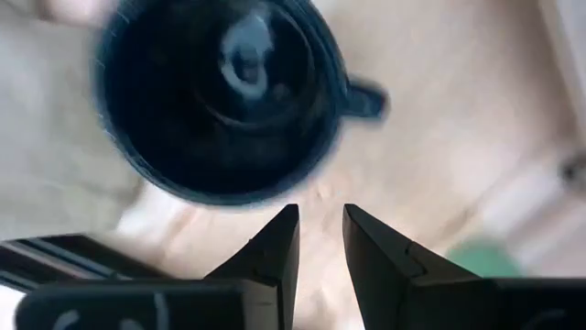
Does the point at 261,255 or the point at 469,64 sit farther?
the point at 469,64

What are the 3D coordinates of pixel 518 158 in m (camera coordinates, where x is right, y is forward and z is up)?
(0.171, 0.225, 0.007)

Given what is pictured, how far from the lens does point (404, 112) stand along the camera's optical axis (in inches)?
8.24

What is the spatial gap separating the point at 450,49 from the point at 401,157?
0.259ft

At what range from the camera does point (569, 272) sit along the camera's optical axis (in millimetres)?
278

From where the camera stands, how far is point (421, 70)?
0.642 ft

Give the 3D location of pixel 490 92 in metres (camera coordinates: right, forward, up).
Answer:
(0.134, 0.202, 0.052)

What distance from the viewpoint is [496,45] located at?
7.40 inches

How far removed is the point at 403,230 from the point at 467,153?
0.082 m

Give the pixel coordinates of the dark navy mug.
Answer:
(220,96)

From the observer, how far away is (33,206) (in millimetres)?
197

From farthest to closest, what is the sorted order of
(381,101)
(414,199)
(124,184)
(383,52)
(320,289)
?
(320,289)
(414,199)
(124,184)
(383,52)
(381,101)

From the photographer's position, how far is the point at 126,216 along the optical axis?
0.800 ft

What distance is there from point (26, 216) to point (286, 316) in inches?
8.66

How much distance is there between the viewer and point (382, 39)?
7.38 inches

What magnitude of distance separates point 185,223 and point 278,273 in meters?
0.210

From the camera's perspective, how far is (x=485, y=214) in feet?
0.817

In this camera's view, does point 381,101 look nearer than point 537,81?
Yes
